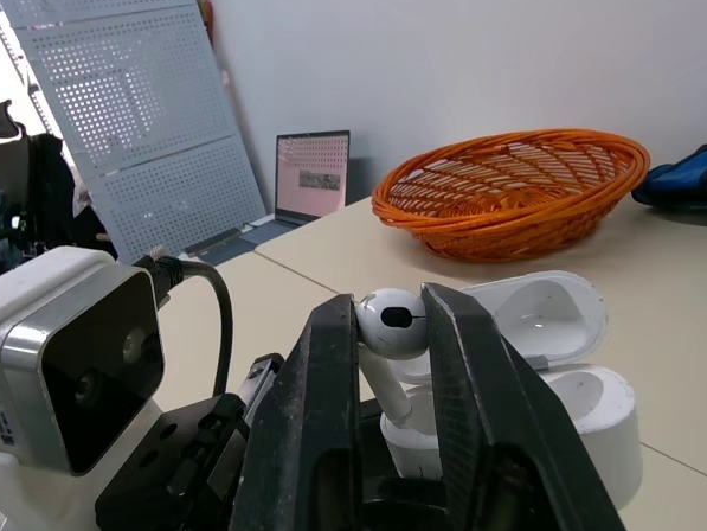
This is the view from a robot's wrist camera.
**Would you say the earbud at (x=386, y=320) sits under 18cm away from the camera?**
Yes

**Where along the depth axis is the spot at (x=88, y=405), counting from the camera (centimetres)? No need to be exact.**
Its depth is about 11cm.

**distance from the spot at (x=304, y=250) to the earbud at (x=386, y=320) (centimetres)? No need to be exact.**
Roughly 53cm in a straight line.

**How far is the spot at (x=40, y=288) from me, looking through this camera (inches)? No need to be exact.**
It's roughly 4in from the lens.

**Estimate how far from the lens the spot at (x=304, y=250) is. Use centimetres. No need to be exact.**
The depth is 62cm.

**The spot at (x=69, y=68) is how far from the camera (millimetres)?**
I'd estimate 1182mm.

